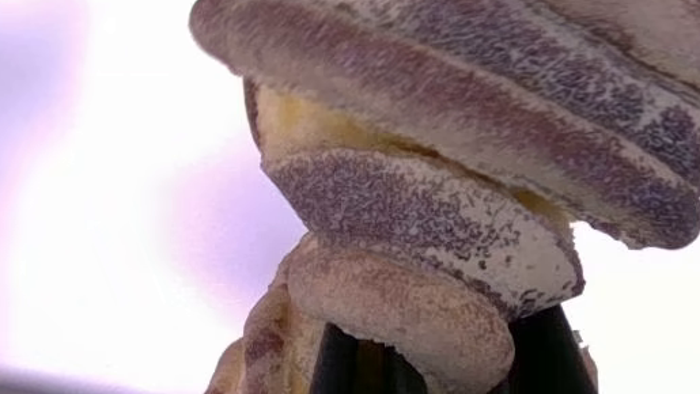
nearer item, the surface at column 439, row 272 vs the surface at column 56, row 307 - The surface at column 439, row 272.
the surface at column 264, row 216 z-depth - 0.394 meters.
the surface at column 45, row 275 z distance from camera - 0.524 meters.
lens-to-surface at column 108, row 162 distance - 0.441 meters.
